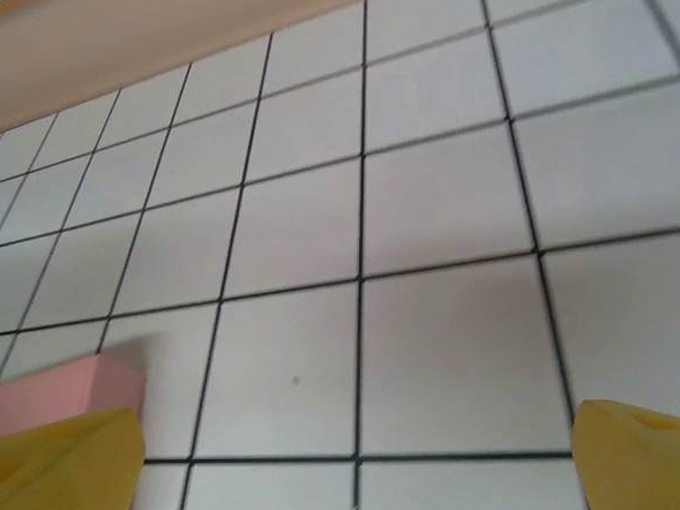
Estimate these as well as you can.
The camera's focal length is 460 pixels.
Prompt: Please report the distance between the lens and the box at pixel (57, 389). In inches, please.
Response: 10.5

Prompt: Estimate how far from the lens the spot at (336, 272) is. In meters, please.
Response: 0.283

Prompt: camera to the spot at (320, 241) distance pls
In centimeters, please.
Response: 30.0

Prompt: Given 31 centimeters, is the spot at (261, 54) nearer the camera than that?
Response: No

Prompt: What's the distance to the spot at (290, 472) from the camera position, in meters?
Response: 0.231

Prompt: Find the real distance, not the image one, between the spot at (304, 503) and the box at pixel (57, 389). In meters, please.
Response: 0.162

